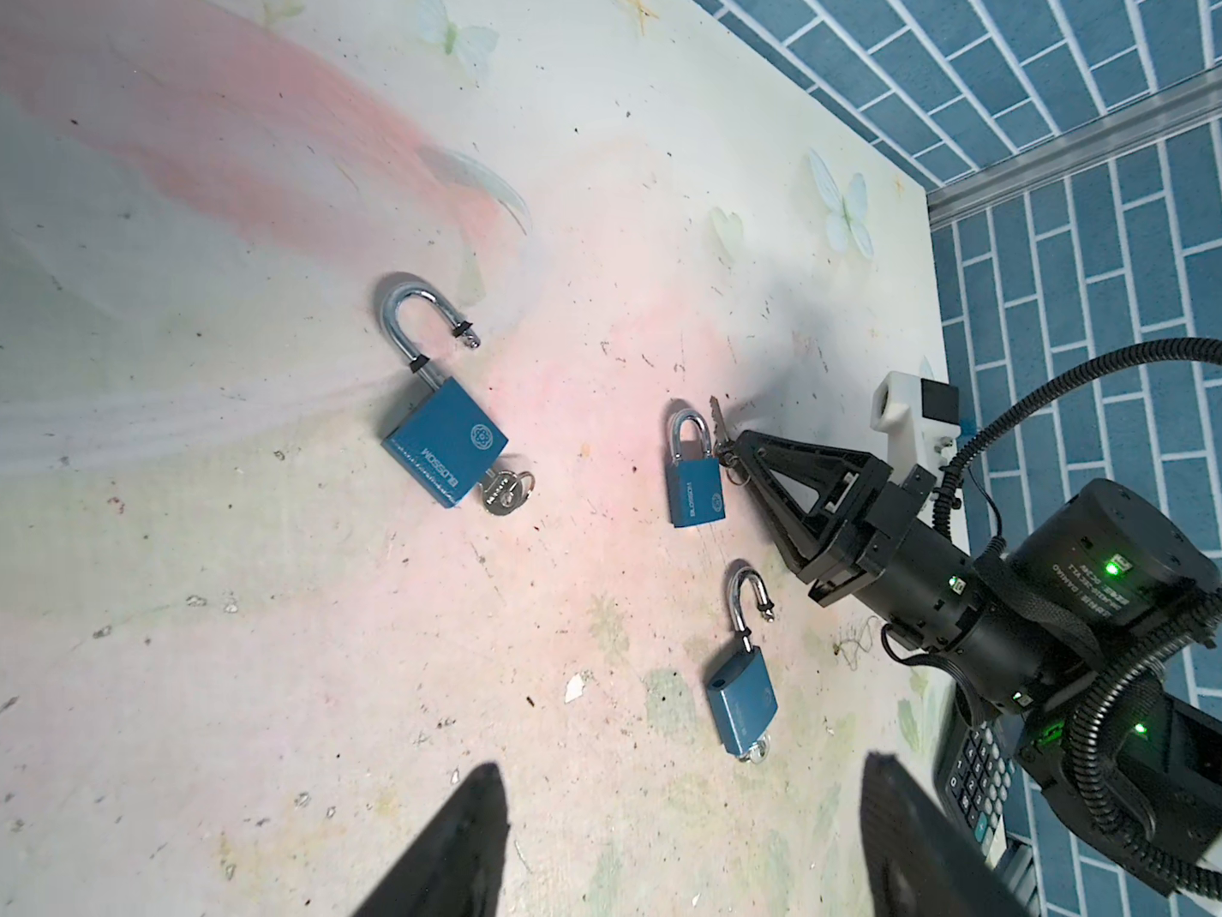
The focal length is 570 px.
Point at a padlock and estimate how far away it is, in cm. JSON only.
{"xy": [695, 476], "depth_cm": 32.7}
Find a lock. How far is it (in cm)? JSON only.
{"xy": [740, 683], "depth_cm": 33.1}
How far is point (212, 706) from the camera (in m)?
0.18
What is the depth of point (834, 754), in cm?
41.5
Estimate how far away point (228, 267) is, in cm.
19.6
